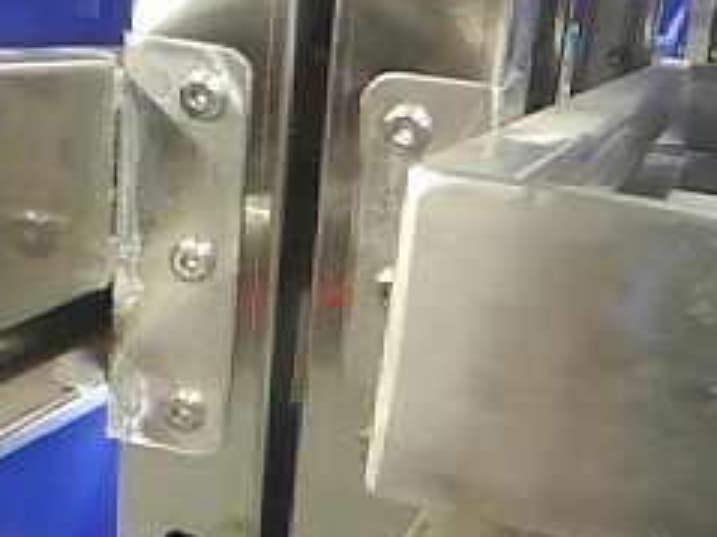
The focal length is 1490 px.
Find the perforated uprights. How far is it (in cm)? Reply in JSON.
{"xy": [253, 43], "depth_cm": 39.3}
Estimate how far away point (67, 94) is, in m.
0.42
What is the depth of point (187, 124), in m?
0.40
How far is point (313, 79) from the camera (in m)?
0.40
